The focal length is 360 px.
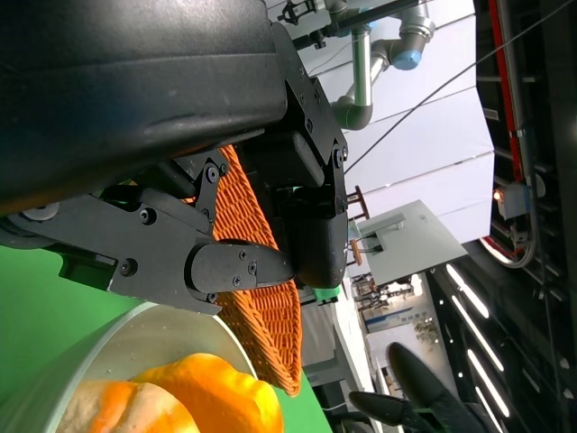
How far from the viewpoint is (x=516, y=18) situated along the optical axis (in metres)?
2.807

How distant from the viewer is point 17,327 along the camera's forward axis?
203 millimetres

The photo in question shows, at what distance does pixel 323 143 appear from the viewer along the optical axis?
0.136 m

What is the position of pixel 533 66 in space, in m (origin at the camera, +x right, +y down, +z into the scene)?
(1.955, -1.232, 2.867)

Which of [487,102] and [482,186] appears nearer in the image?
[482,186]

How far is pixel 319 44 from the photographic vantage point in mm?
770

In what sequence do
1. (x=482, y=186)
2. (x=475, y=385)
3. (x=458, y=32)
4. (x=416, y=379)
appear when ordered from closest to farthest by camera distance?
1. (x=416, y=379)
2. (x=458, y=32)
3. (x=482, y=186)
4. (x=475, y=385)

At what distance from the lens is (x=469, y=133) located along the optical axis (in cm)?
181.1

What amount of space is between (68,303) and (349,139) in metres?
1.746

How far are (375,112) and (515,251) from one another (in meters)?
3.293

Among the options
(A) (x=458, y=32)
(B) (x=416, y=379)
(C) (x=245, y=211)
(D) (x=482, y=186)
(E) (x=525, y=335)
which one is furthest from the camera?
(E) (x=525, y=335)

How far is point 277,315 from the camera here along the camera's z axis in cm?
47.9

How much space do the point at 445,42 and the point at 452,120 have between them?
369mm

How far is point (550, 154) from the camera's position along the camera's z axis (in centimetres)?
310.1

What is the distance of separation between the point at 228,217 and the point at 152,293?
0.363m

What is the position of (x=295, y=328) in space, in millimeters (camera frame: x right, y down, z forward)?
(1, 146, 463)

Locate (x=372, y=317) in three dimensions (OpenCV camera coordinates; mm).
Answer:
(1069, 1379, 4836)

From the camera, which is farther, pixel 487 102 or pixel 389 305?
pixel 389 305

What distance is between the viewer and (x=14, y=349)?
198 millimetres

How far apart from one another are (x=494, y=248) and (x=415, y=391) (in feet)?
16.139

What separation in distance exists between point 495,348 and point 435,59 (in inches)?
171.25

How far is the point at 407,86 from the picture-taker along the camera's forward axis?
1.747 m

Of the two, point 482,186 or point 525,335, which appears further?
point 525,335
